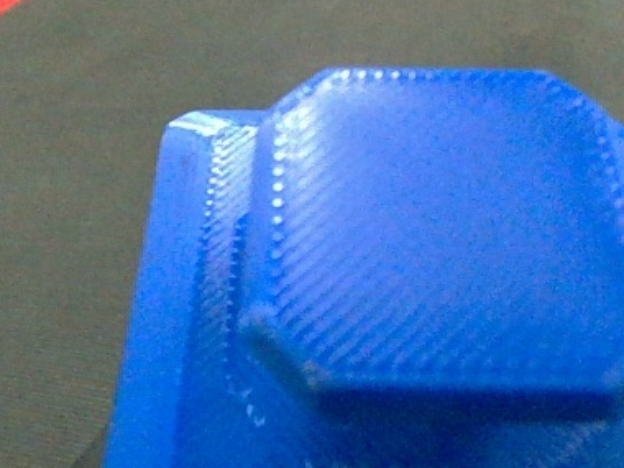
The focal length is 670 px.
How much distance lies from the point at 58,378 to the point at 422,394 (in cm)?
28.7

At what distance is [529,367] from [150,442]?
40mm

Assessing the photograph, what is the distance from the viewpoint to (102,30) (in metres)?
0.633

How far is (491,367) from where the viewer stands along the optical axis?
63 millimetres

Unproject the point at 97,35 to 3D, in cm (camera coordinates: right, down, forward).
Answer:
(-20.5, -19.1, 62.6)

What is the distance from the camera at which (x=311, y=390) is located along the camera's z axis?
2.47 inches

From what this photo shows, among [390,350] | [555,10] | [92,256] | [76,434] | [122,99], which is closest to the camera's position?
[390,350]

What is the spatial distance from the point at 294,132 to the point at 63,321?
0.968 feet

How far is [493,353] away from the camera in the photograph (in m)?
0.063

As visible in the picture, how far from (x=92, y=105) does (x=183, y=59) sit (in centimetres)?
9.5

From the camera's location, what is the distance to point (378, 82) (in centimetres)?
8.3

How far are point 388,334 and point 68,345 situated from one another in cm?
29.8

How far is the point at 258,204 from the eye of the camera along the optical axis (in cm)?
7.3

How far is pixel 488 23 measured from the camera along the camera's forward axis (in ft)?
1.932

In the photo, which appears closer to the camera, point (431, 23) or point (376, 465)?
point (376, 465)

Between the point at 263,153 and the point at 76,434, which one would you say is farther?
the point at 76,434

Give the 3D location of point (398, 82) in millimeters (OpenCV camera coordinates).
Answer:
(11, -19, 83)

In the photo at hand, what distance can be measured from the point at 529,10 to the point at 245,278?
0.617 meters

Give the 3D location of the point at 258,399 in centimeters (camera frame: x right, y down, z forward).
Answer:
(-0.6, 1.8, 7.4)

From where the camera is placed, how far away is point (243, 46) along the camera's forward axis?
0.584 metres

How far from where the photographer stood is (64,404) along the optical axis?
0.995ft

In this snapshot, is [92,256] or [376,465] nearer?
[376,465]

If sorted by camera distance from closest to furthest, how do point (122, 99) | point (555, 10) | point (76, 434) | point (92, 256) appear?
point (76, 434), point (92, 256), point (122, 99), point (555, 10)
